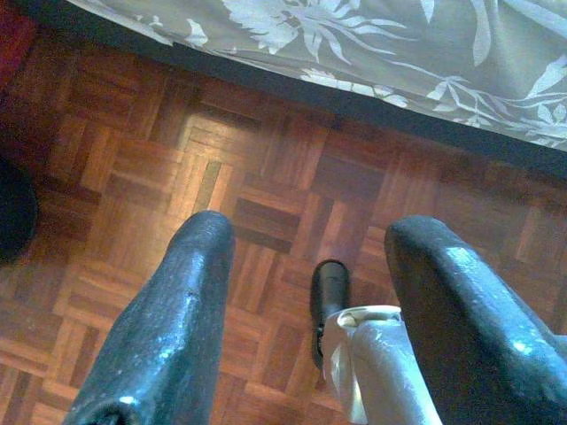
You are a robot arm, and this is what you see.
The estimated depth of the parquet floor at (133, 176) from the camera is 686 millimeters.
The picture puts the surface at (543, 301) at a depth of 669 millimeters.
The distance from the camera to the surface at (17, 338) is 690 millimeters.
